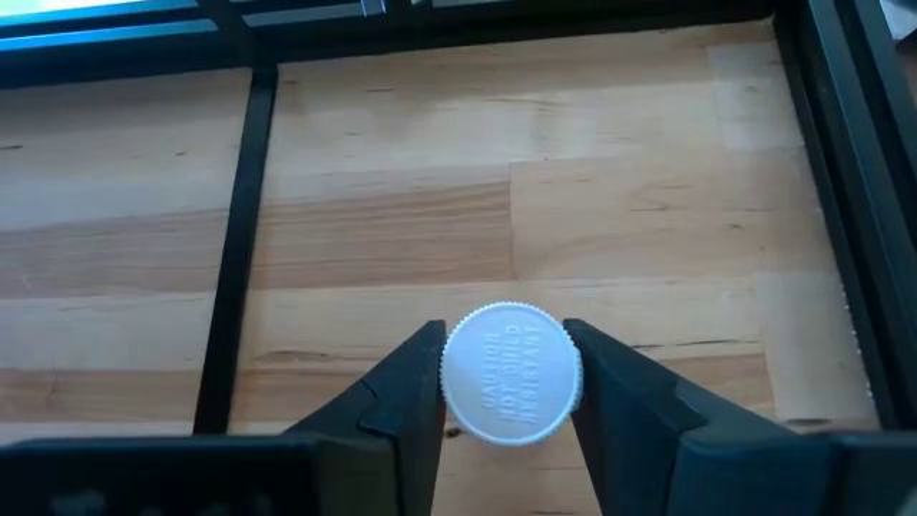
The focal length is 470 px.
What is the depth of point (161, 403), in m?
0.16
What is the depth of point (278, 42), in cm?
18.6
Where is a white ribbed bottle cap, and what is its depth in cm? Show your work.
Location: (512, 374)
Edge pixels: (511, 301), (511, 445)
Size in pixels = 445 - 301 = 144 px
Actual size ~ 2.5 cm
Depth = focal length * actual size / size in pixels = 470 * 2.5 / 144 = 8.2 cm
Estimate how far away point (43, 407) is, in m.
0.16
